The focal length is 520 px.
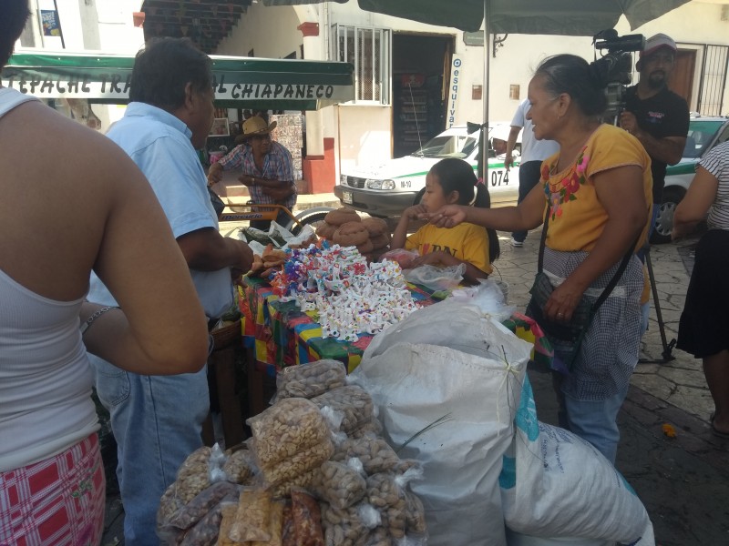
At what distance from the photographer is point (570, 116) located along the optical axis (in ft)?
6.70

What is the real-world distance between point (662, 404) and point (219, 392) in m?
2.82

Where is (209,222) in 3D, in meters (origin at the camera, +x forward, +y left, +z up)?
(1.81, 0.54, 0.17)

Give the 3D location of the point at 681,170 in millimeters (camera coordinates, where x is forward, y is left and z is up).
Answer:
(7668, -4641, 1503)

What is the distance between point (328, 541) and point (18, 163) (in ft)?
2.76

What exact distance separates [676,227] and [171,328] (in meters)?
2.75

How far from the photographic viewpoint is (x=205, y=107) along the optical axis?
6.61ft

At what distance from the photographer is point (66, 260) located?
84 centimetres

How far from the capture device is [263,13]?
13.2m

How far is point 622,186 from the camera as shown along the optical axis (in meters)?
1.87

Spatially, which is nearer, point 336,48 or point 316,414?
point 316,414

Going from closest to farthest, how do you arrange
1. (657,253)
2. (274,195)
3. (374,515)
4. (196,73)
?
(374,515) < (196,73) < (274,195) < (657,253)

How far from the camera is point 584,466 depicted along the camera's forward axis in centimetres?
142

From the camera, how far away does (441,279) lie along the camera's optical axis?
8.79 feet

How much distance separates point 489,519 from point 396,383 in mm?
411

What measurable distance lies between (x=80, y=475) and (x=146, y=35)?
2060 cm

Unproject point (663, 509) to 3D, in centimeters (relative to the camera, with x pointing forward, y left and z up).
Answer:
(251, -144, -114)

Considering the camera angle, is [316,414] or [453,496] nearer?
[316,414]

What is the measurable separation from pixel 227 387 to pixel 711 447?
8.94 ft

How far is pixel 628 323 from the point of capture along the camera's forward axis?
2.09 metres

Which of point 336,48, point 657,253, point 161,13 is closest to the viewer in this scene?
point 657,253

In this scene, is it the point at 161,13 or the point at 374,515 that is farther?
the point at 161,13

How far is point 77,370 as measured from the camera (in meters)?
1.00
